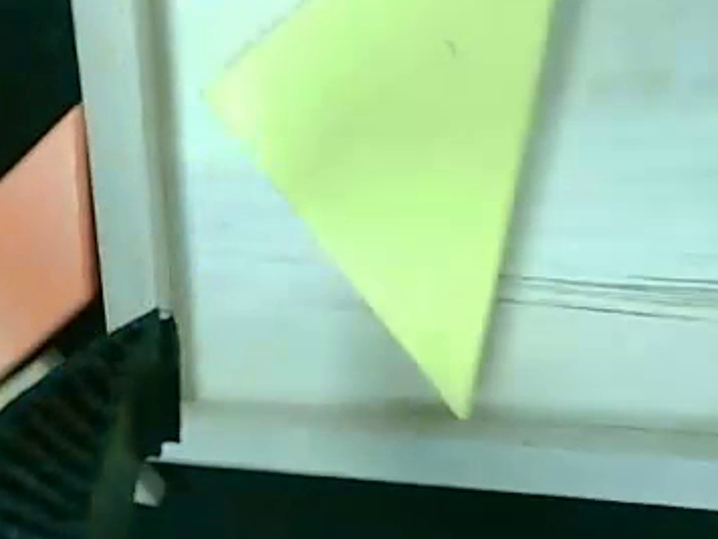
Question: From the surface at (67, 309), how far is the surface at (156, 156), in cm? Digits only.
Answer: 3.4

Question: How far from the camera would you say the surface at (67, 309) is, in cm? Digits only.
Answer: 16.1

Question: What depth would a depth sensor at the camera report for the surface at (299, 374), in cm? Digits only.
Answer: 16.2

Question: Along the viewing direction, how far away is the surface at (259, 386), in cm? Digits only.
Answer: 16.3

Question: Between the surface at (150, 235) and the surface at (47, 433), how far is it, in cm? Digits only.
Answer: 5.7

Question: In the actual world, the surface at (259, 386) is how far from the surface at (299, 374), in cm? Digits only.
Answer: 0.8

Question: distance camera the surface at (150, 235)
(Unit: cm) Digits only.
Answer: 15.2

